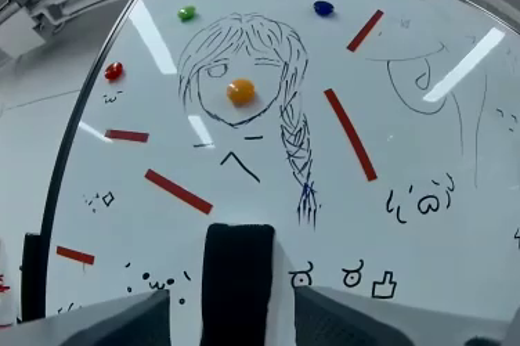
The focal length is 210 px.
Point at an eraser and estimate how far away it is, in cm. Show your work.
Pixel: (238, 291)
Opposite edges: (202, 290), (270, 294)
Apparent size = sqrt((270 - 202)^2 + (294 - 290)^2) = 68 px
Physical size ≈ 5.1 cm
Depth = focal length * physical size / apparent size = 210 * 5.1 / 68 = 15.8 cm
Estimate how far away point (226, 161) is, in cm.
19.9
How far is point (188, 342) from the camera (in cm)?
16.8
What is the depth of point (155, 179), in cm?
20.6
